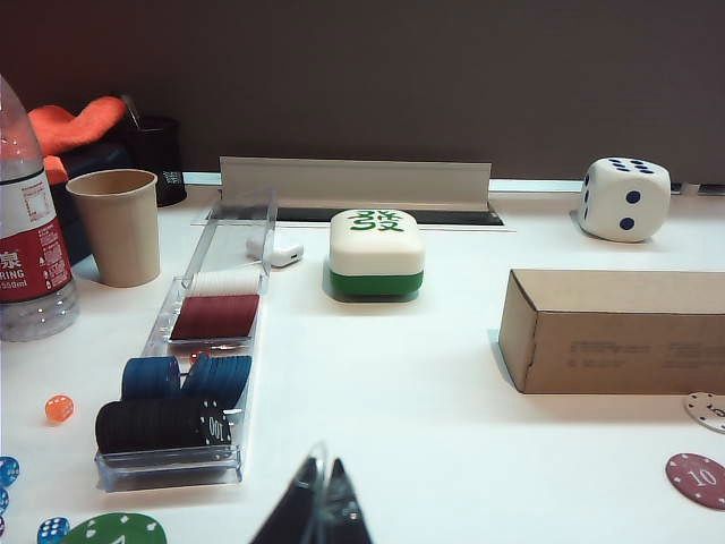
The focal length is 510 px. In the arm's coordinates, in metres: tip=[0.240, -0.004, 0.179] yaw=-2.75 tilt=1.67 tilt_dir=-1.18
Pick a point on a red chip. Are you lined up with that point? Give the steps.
Red chip: pixel (697, 479)
Where the gripper would land if lowered straight down: below the picture
Gap right in the picture ≈ 0.195 m
Gap up in the picture ≈ 0.158 m
Picture right, in the arm's axes = (cos(yaw), sin(yaw)) = (cos(-2.75), sin(-2.75)) = (-0.924, -0.382)
Picture up, in the arm's axes = (-sin(yaw), cos(yaw)) = (0.382, -0.924)
Move = gap right * picture right + gap up * picture up = 0.195 * (-0.924, -0.382) + 0.158 * (0.382, -0.924) = (-0.120, -0.220) m
Goal = tip + move = (0.240, -0.004) + (-0.120, -0.220) = (0.120, -0.224) m
Length of the move = sqrt((-0.120)^2 + (-0.220)^2) = 0.251 m
Lined up (within 0.02 m)? 0.251 >= 0.02, so no
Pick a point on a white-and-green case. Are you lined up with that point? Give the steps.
White-and-green case: pixel (376, 253)
Where the gripper would land if lowered straight down: below the picture
Gap right in the picture ≈ 0.009 m
Gap up in the picture ≈ 0.346 m
Picture right, in the arm's axes = (cos(yaw), sin(yaw)) = (cos(-2.75), sin(-2.75)) = (-0.924, -0.382)
Picture up, in the arm's axes = (-sin(yaw), cos(yaw)) = (0.382, -0.924)
Move = gap right * picture right + gap up * picture up = 0.009 * (-0.924, -0.382) + 0.346 * (0.382, -0.924) = (0.124, -0.323) m
Goal = tip + move = (0.240, -0.004) + (0.124, -0.323) = (0.364, -0.327) m
Length of the move = sqrt(0.124^2 + (-0.323)^2) = 0.346 m
Lined up (within 0.02 m)? 0.346 >= 0.02, so no
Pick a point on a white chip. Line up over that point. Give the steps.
White chip: pixel (708, 411)
Where the gripper would land if lowered straight down: below the picture
Gap right in the picture ≈ 0.235 m
Gap up in the picture ≈ 0.217 m
Picture right, in the arm's axes = (cos(yaw), sin(yaw)) = (cos(-2.75), sin(-2.75)) = (-0.924, -0.382)
Picture up, in the arm's axes = (-sin(yaw), cos(yaw)) = (0.382, -0.924)
Move = gap right * picture right + gap up * picture up = 0.235 * (-0.924, -0.382) + 0.217 * (0.382, -0.924) = (-0.134, -0.290) m
Goal = tip + move = (0.240, -0.004) + (-0.134, -0.290) = (0.106, -0.294) m
Length of the move = sqrt((-0.134)^2 + (-0.290)^2) = 0.319 m
Lined up before the move (within 0.02 m)? 0.319 >= 0.02, so no
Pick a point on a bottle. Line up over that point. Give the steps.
Bottle: pixel (28, 227)
Where the gripper would land if lowered straight down: below the picture
Gap right in the picture ≈ -0.241 m
Gap up in the picture ≈ 0.278 m
Picture right, in the arm's axes = (cos(yaw), sin(yaw)) = (cos(-2.75), sin(-2.75)) = (-0.924, -0.382)
Picture up, in the arm's axes = (-sin(yaw), cos(yaw)) = (0.382, -0.924)
Move = gap right * picture right + gap up * picture up = -0.241 * (-0.924, -0.382) + 0.278 * (0.382, -0.924) = (0.329, -0.165) m
Goal = tip + move = (0.240, -0.004) + (0.329, -0.165) = (0.569, -0.169) m
Length of the move = sqrt(0.329^2 + (-0.165)^2) = 0.368 m
Lined up before the move (within 0.02 m)? 0.368 >= 0.02, so no
